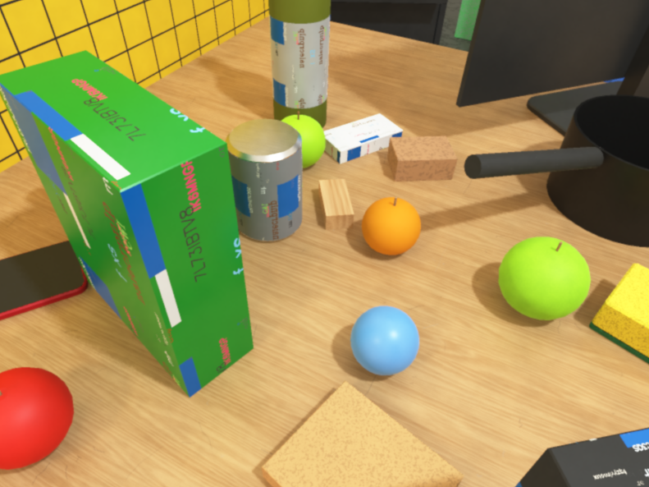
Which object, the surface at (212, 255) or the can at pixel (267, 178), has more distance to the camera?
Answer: can at pixel (267, 178)
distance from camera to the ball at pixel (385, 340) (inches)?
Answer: 14.7
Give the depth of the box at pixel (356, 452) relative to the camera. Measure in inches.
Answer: 13.5
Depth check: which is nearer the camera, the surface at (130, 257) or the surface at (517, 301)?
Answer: surface at (130, 257)
